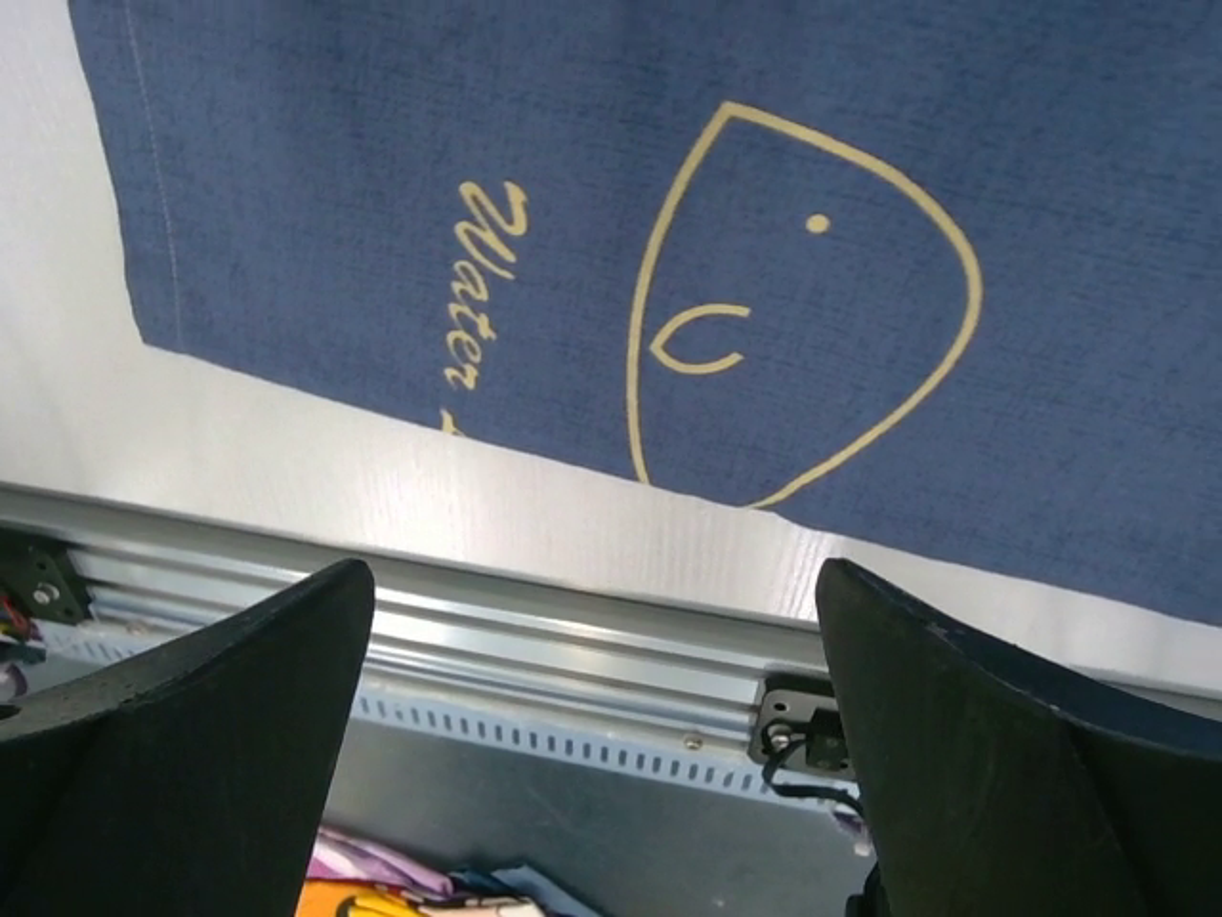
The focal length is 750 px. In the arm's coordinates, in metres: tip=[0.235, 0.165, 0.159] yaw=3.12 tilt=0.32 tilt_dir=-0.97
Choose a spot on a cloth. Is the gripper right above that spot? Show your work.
Cloth: at (854, 268)
Going straight down, the gripper lands at: (674, 294)
Gap right in the picture ≈ 0.059 m
Gap up in the picture ≈ 0.015 m
Picture right, in the arm's axes = (cos(yaw), sin(yaw)) = (cos(3.12), sin(3.12)) = (-1.000, 0.022)
Picture up, in the arm's axes = (-sin(yaw), cos(yaw)) = (-0.022, -1.000)
Move = gap right × picture right + gap up × picture up = 0.059 × (-1.000, 0.022) + 0.015 × (-0.022, -1.000) = (-0.059, -0.014) m
Goal = tip + move = (0.235, 0.165) + (-0.059, -0.014) = (0.176, 0.151) m
Length of the move = √((-0.059)² + (-0.014)²) = 0.061 m
Lined up (within 0.02 m)? 0.061 ≥ 0.02, so no
